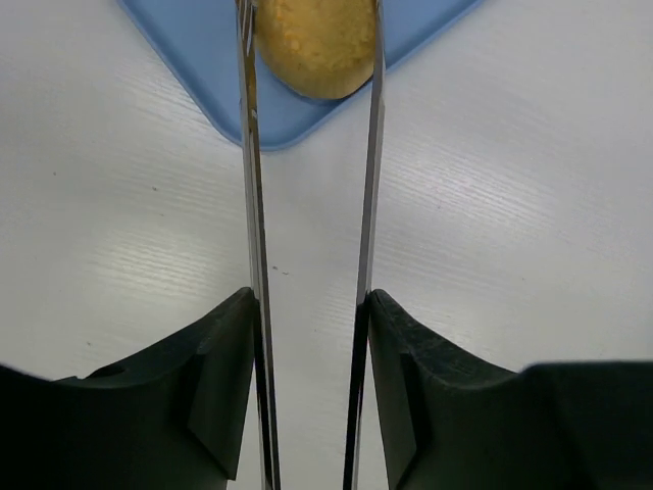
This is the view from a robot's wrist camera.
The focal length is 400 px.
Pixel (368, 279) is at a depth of 0.252 metres.
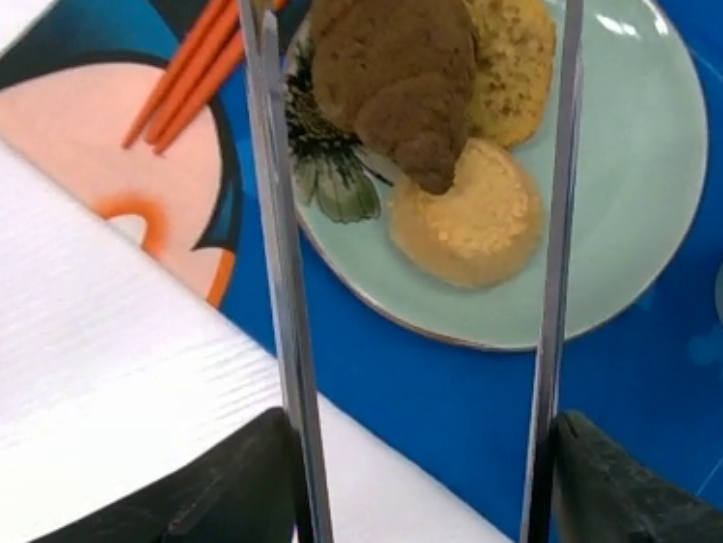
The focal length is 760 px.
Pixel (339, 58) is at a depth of 0.315 metres.
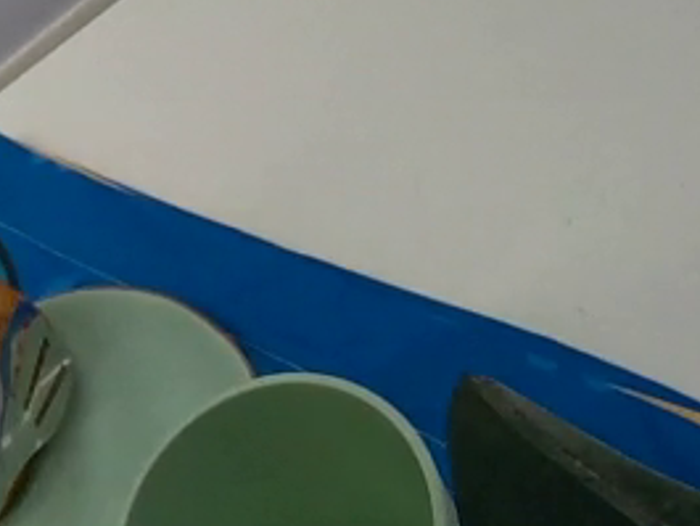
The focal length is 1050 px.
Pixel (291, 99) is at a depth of 0.494 metres.
